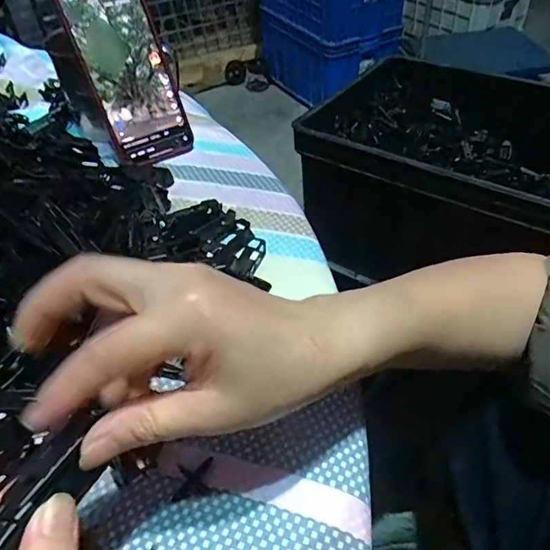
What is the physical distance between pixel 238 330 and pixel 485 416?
0.846 ft

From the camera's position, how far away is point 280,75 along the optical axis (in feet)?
8.126

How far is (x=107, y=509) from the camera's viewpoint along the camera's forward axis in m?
0.248

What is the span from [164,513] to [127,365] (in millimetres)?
115

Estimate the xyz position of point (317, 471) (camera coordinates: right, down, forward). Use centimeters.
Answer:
(2.3, 10.7, 25.6)

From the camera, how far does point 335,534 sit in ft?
0.765

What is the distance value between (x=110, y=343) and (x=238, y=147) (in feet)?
1.195

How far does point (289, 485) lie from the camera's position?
252 millimetres

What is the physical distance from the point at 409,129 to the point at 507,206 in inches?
14.17

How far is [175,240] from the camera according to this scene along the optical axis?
363 millimetres

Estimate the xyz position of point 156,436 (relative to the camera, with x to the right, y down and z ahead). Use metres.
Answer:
(-0.047, 0.064, 0.189)

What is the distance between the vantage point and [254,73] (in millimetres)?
2522

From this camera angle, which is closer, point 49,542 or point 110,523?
point 49,542

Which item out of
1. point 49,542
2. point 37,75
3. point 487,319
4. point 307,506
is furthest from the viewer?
point 37,75

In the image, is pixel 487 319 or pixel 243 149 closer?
pixel 487 319

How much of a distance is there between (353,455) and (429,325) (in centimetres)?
8.5

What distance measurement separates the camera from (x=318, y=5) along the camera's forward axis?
6.501ft

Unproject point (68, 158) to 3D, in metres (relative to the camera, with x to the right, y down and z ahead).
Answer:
(-0.179, -0.101, 0.429)

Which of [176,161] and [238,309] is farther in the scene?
[176,161]

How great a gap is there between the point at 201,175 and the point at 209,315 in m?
0.311

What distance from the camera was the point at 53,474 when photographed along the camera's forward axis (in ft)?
0.596

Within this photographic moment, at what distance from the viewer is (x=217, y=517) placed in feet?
0.799

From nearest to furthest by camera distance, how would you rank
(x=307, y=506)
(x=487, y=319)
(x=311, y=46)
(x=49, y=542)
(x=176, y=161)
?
(x=49, y=542) < (x=307, y=506) < (x=487, y=319) < (x=176, y=161) < (x=311, y=46)
